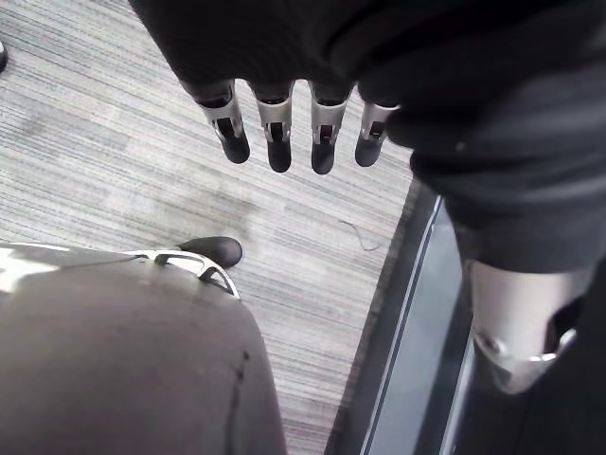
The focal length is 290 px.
In this picture, how far from the camera is the striped carpet floor at <114, 160> in cm? A rough figure will do. about 54 centimeters
In this picture, how far from the camera is the spot at <351, 292> in cm? A rough figure will do. about 64 centimeters
In this picture, how far from the camera is the spot at <554, 273> in cm? A rough figure will do. about 8 centimeters
In this picture, how far from the camera is the spot at <477, 45> in cm? A rough figure will do. about 6 centimeters
In this picture, how far from the camera is the spot at <7, 189> in cm? A rough figure will do. about 49 centimeters
